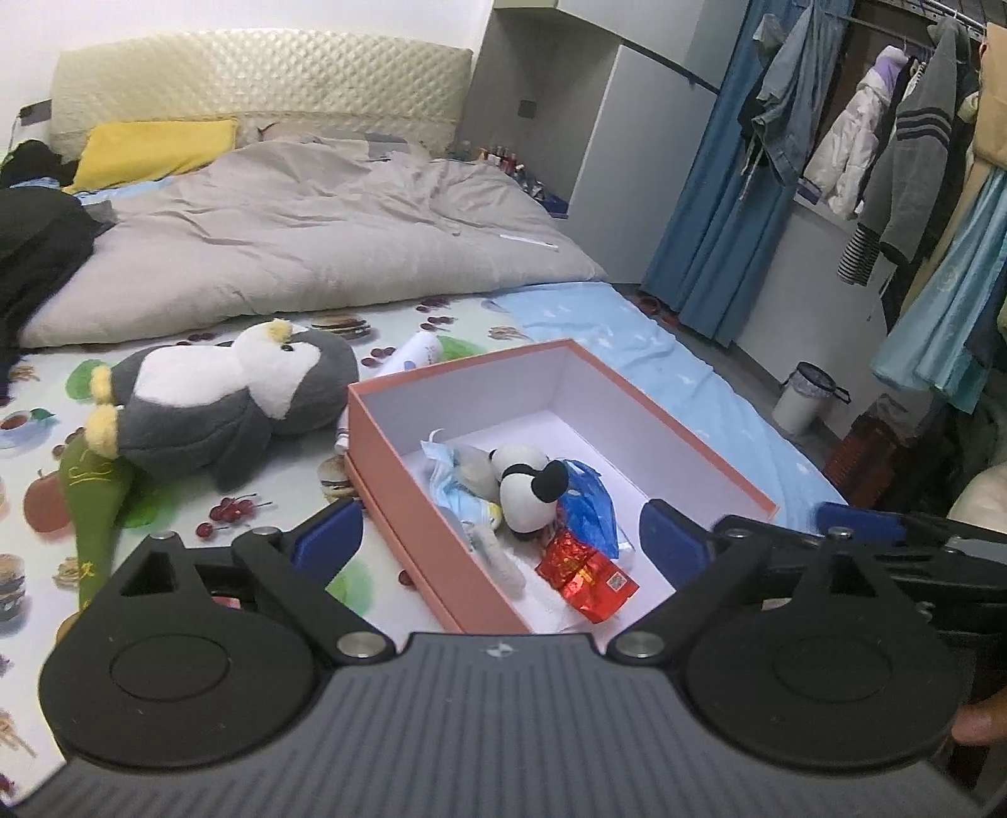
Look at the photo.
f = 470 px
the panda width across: 7 centimeters.
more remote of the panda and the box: The box.
